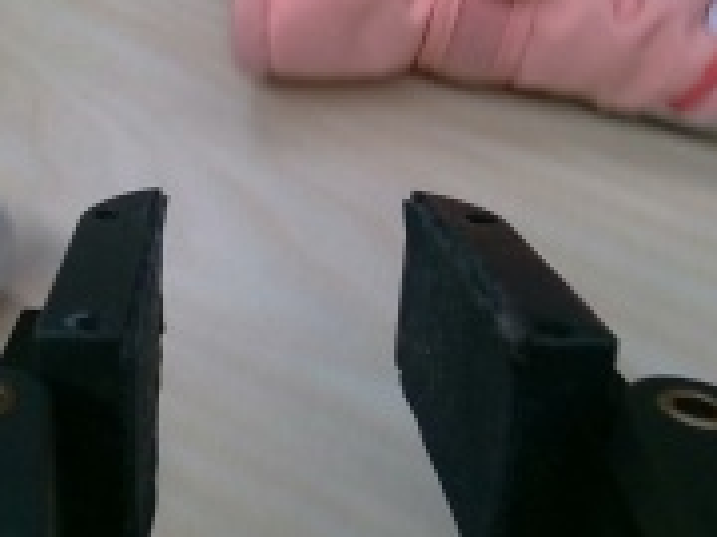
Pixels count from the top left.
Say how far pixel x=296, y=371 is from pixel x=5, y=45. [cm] approx 12.5 cm
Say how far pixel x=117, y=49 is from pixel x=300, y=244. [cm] approx 7.8 cm
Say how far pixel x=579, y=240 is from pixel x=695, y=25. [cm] approx 5.1 cm
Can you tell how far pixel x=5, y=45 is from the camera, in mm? Pixel x=5, y=45 sits about 224 mm away.
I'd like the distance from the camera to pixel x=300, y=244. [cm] Estimated at 19.9 cm.
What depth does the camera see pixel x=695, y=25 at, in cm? Estimated at 19.3 cm.
